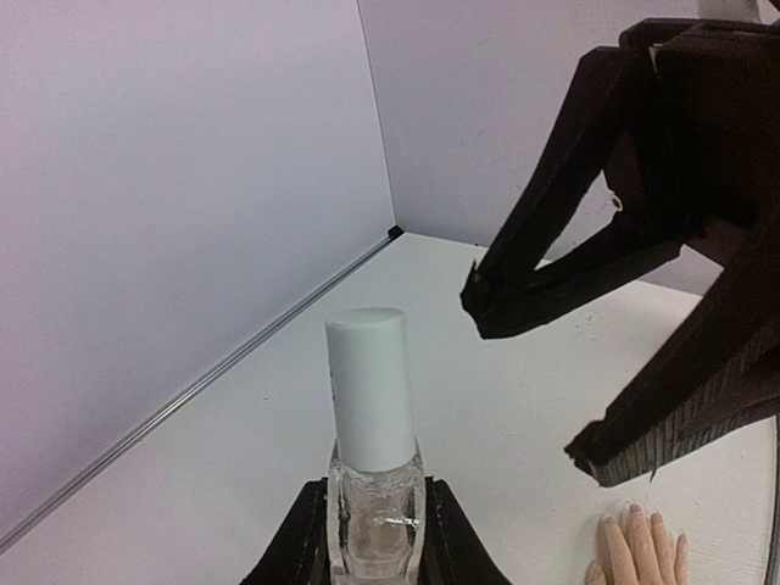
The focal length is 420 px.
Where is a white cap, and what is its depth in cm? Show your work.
Position in the image: (367, 338)
Edge pixels: (364, 308), (377, 472)
Size in pixels = √((377 − 364)² + (472 − 308)²) = 165 px
Physical size ≈ 3.2 cm
Depth = focal length × physical size / size in pixels = 420 × 3.2 / 165 = 8.1 cm
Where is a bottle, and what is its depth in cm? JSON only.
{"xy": [374, 478], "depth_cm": 7.6}
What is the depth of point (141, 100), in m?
0.442
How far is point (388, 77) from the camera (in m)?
0.743
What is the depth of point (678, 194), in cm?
9.9
